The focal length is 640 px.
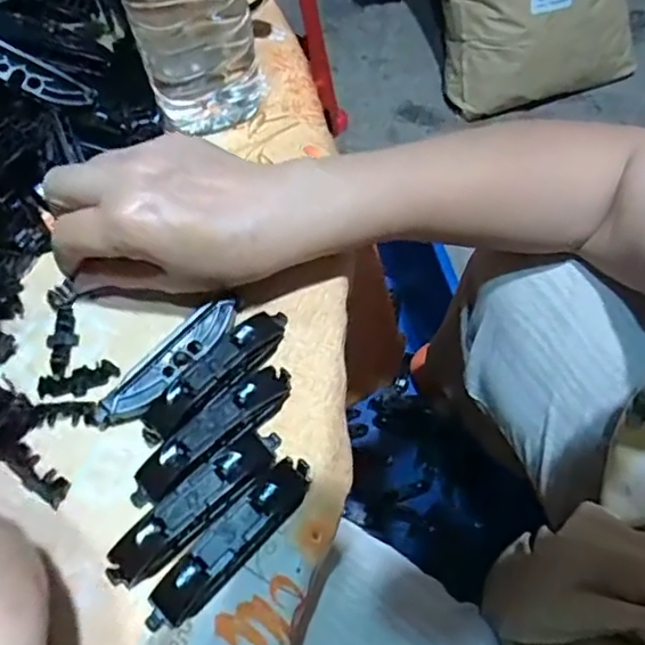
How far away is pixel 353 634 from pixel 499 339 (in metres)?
0.186

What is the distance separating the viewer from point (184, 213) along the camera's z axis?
0.280 meters

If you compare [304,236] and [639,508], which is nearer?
[304,236]

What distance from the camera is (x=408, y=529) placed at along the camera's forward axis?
1058 millimetres

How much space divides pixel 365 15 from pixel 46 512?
1645 millimetres

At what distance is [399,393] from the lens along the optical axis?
1122mm

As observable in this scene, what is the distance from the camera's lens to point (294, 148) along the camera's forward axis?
0.376 m

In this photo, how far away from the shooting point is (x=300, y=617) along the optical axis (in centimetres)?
27.8

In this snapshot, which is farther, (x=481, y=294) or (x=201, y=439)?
(x=481, y=294)

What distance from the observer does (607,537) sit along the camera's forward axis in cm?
29.6

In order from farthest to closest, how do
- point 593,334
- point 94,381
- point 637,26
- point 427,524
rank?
point 637,26, point 427,524, point 593,334, point 94,381

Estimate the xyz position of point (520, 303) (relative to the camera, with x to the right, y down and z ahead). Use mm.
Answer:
(120, -12, 384)

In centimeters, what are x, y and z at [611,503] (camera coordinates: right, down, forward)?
(15.8, 9.8, 35.2)

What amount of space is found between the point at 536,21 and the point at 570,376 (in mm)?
1145

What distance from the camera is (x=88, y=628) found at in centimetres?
27.7

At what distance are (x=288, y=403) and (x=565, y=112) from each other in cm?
139.8

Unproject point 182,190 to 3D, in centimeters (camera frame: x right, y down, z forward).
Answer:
(-6.0, -5.8, 28.2)

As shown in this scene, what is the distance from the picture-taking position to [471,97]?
138.1 centimetres

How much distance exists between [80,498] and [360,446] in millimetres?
844

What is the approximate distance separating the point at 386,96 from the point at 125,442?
1.292 metres

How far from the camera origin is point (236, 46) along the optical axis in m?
0.376

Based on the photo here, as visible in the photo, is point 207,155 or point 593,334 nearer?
point 207,155

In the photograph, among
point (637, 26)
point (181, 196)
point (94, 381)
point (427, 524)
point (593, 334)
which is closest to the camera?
point (181, 196)
